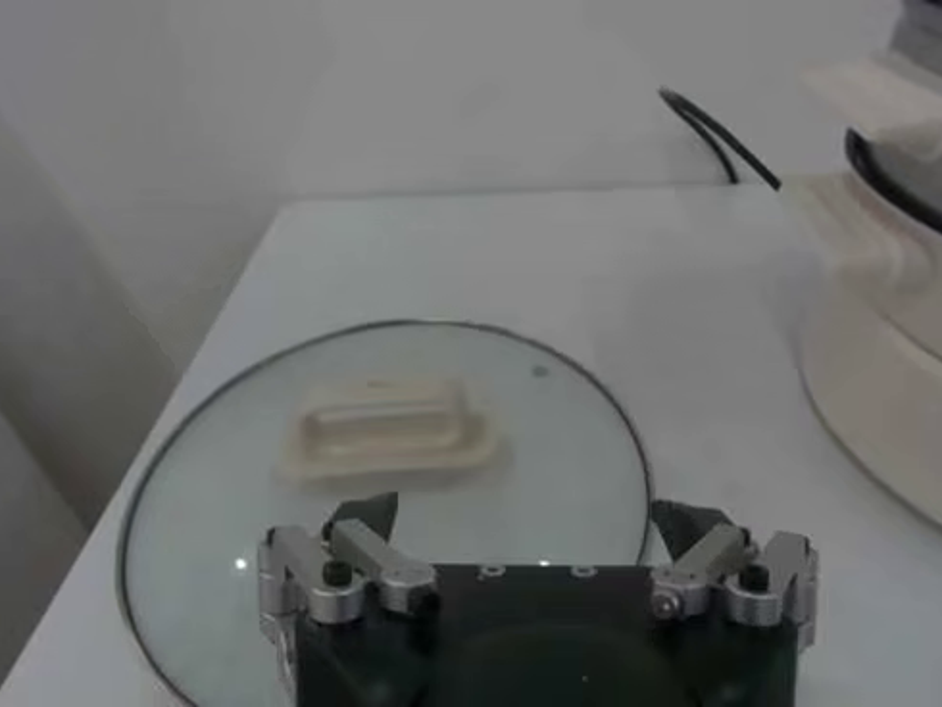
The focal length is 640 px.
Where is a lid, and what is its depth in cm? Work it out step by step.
Position in the image: (548, 504)
Opposite edges: (120, 593), (610, 395)
Span in the image = √((610 - 120)² + (593 - 395)²) = 528 px
Real span ≈ 27.9 cm
Depth = focal length · real span / span in the image = 640 · 27.9 / 528 = 33.8 cm
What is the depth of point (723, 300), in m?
0.475
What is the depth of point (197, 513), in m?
0.334
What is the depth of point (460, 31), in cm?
53.4
